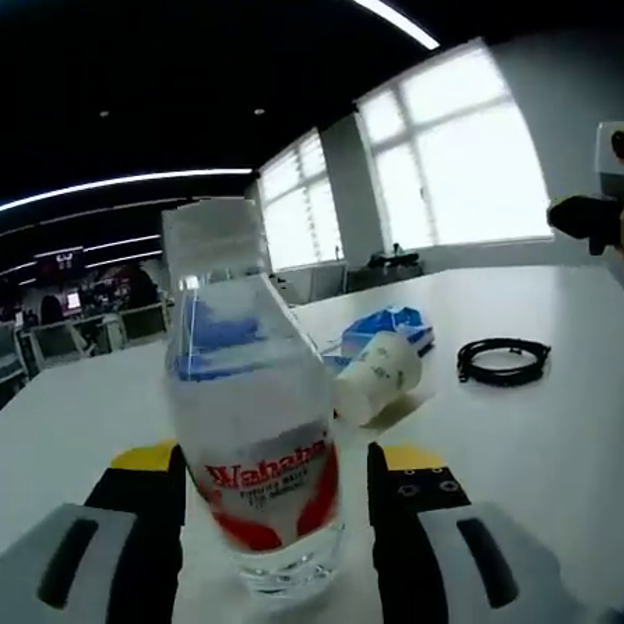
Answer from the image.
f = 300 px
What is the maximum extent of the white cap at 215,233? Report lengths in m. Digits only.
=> 0.030
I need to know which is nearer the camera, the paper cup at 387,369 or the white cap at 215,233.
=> white cap
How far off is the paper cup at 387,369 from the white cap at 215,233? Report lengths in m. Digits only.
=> 0.228
